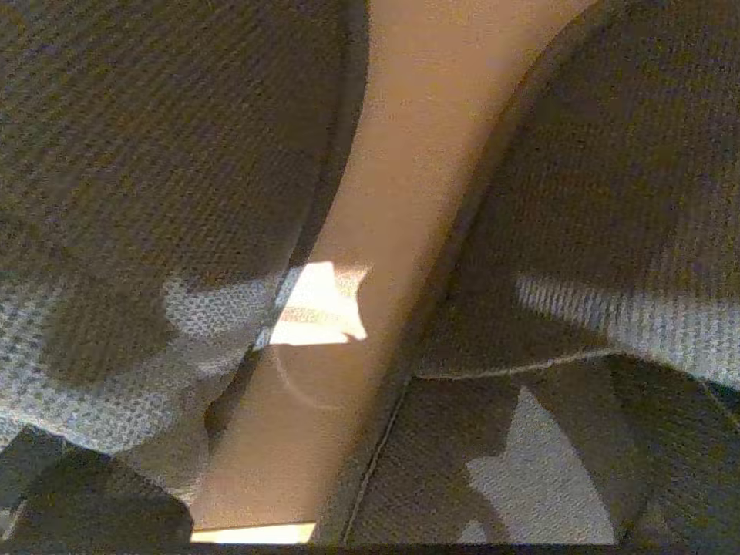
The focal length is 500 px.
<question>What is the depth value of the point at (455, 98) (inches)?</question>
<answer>5.2 inches</answer>
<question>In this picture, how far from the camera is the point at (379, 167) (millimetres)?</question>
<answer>130 millimetres</answer>
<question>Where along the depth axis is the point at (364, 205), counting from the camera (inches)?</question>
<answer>5.1 inches</answer>
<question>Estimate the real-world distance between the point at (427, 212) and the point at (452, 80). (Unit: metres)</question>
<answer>0.035 metres</answer>
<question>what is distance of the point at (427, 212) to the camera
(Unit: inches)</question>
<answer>5.3 inches</answer>
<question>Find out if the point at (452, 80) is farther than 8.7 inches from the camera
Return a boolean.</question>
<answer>false</answer>
